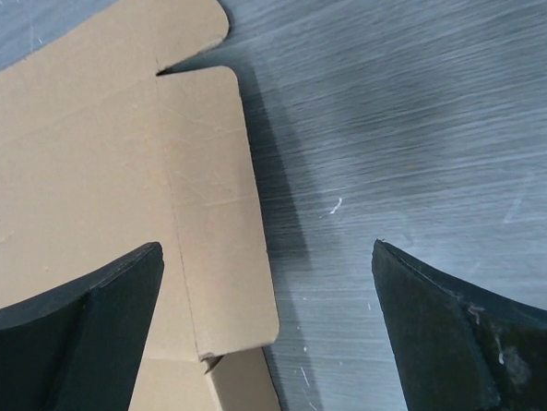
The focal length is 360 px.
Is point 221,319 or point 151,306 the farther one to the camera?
point 221,319

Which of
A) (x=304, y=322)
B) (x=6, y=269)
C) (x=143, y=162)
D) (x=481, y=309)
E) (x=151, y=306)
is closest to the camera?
(x=481, y=309)

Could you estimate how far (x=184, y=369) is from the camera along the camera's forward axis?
0.232m

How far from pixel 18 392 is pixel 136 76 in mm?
209

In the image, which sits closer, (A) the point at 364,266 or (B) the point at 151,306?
(B) the point at 151,306

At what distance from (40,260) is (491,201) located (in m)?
0.322

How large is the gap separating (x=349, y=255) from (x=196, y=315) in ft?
0.328

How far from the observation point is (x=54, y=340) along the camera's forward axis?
0.250 feet

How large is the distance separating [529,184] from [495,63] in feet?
0.198

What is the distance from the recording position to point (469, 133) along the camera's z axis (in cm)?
18.0

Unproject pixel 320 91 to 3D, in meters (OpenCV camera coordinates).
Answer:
(0.027, -0.064, 0.204)

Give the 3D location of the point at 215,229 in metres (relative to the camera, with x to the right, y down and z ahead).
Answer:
(-0.034, 0.014, 0.211)

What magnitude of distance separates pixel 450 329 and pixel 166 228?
175mm

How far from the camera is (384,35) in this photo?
18.3cm

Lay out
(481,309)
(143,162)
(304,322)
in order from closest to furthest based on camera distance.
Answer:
1. (481,309)
2. (143,162)
3. (304,322)

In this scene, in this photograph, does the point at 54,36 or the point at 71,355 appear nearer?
the point at 71,355

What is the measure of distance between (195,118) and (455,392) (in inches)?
7.24

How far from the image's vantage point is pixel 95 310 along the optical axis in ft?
0.306

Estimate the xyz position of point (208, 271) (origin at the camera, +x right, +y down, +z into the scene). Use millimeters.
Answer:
(-38, 39, 214)

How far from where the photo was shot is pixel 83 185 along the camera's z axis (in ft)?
0.850

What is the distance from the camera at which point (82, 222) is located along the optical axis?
26.2 cm

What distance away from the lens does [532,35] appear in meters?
0.159

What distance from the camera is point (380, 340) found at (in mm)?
235
